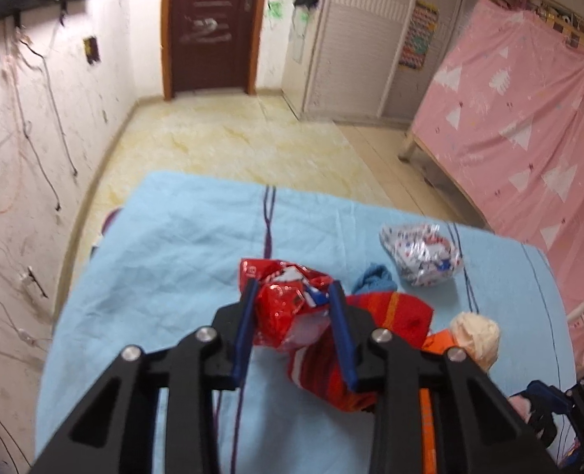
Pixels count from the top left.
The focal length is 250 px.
Is the surface at <438, 203> farther from the camera than the surface at <203, 217>? Answer: yep
What's the camera depth reading for the surface at <232, 411>? (in millimetres) Answer: Roughly 123 mm from the viewpoint.
From where this photo was taken, how far away is the surface at <135, 232>? (in millimetres) Answer: Around 186 mm.
For this image, determine the depth of the surface at <262, 49>. (in millimetres) Answer: 1850 mm from the camera.
What depth does the camera see the surface at <170, 260> at? (in millimetres) Answer: I'd say 178 mm.
How far is the surface at <433, 58> from where the picture was taken? (in millimetres) Answer: It's about 1664 mm away.
